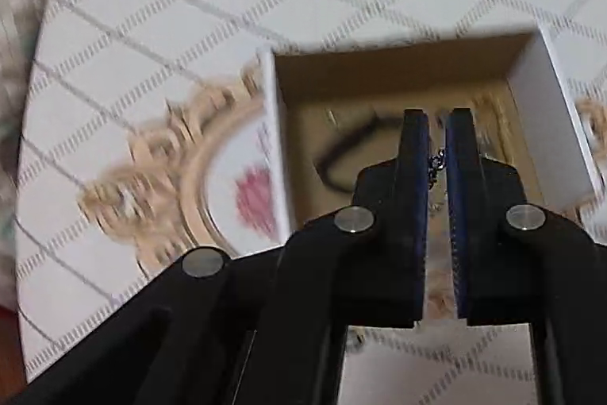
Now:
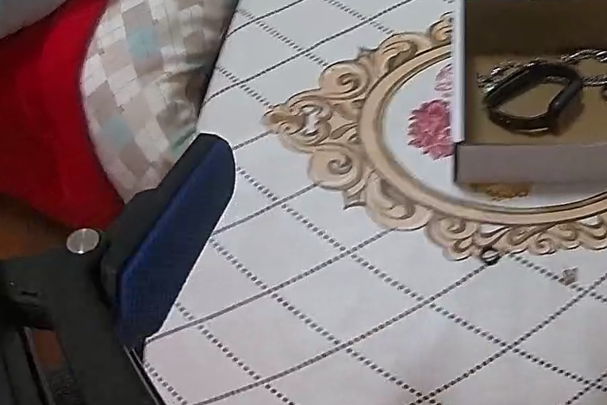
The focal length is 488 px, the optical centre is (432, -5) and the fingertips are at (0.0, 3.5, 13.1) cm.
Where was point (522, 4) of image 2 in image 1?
[346, 57]
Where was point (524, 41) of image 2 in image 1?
[356, 87]
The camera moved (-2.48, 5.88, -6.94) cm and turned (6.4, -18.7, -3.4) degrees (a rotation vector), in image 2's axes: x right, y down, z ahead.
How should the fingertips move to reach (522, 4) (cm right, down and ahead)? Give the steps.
Same point in image 1: (346, 57)
Lens distortion: small
With the camera's turn undone = (346, 57) rotated by (-6.4, 18.7, 3.4) degrees = (501, 113)
Parallax in y = 113 - 4 = 109 px
Pixels from centre = 113 - (-5) = 118 px
Depth = (focal length * move down - pixels from centre * move ahead) / parallax = (488 * 5.88 - 118 * (-6.94)) / 109 = (2869.44 - (-818.92)) / 109 = 3688.36 / 109 = 33.8 cm
Right of the camera ≈ 6.4 cm
Down from the camera ≈ 0.7 cm
From the fingertips = (right, down, depth) - fingertips = (6.4, 0.7, 33.8) - (0.0, 3.5, 13.1) = (6.4, -2.8, 20.7) cm
If I closed now, would that point be between the fingertips? no
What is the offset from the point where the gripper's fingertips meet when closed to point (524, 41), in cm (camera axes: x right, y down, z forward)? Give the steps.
Same point in image 1: (356, 87)
Lens distortion: small
With the camera's turn undone = (356, 87) rotated by (-6.4, 18.7, 3.4) degrees = (510, 145)
Parallax in y = 145 - 41 = 104 px
Pixels from centre = 145 - (-5) = 150 px
Depth = (focal length * move down - pixels from centre * move ahead) / parallax = (488 * 5.88 - 150 * (-6.94)) / 104 = (2869.44 - (-1041)) / 104 = 3910.44 / 104 = 37.6 cm
Right of the camera ≈ 7.3 cm
Down from the camera ≈ 3.6 cm
From the fingertips = (right, down, depth) - fingertips = (7.3, 3.6, 37.6) - (0.0, 3.5, 13.1) = (7.3, 0.1, 24.5) cm
If I closed now, would that point be between the fingertips? no
